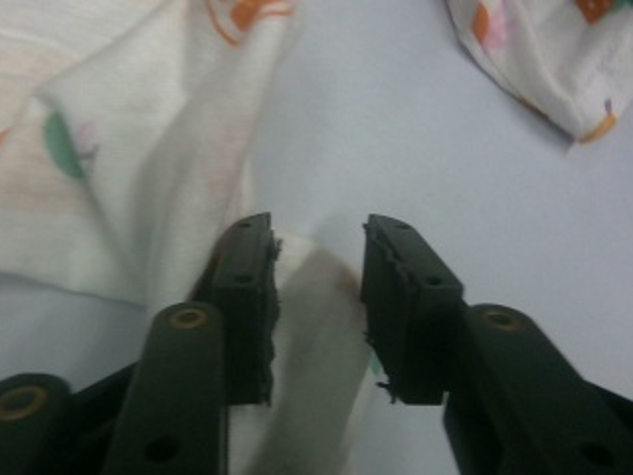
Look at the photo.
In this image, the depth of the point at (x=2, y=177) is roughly 4 inches.
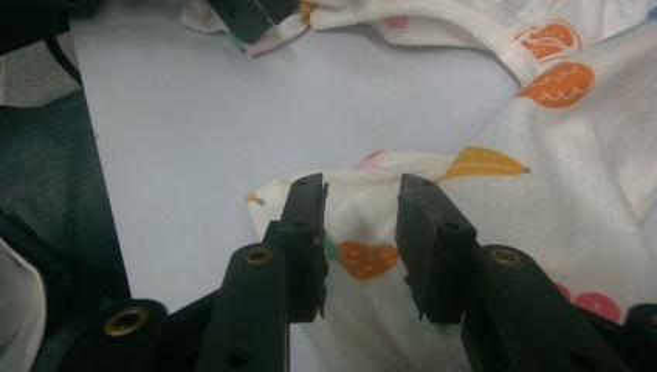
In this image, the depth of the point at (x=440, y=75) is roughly 7 inches.
